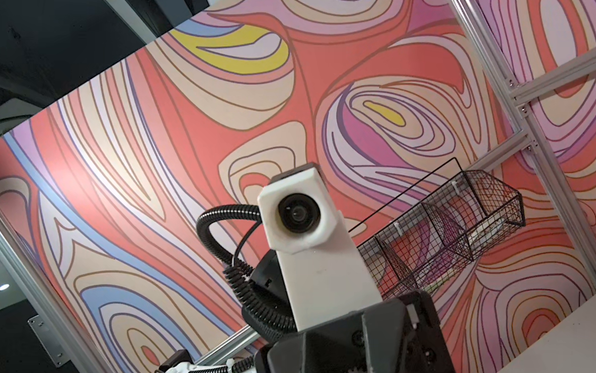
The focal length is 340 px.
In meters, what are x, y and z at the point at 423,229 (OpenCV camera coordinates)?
(0.276, 0.088, 0.709)

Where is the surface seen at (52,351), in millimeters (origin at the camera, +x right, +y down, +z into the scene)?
(-505, 327, 763)

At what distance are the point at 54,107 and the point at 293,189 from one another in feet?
2.366

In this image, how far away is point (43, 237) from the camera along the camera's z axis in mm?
717

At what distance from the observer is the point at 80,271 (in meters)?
0.716

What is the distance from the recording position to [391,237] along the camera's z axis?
2.292 feet

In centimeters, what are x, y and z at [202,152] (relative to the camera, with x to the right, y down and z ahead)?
(-18.4, -5.9, 72.6)

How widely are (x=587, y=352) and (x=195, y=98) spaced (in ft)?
2.949

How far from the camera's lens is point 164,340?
71.3 centimetres

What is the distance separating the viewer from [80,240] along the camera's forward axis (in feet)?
2.353

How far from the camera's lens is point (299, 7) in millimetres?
743

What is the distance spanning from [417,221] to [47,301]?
0.731m

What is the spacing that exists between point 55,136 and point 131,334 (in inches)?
14.96

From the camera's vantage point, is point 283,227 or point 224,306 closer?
point 283,227

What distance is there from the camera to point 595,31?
1.678 feet

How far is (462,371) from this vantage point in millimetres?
708

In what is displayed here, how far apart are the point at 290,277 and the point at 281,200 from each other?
0.042 metres

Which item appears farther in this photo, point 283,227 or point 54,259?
point 54,259

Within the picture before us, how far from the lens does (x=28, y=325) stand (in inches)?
29.58

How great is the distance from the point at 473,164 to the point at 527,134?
0.138 metres
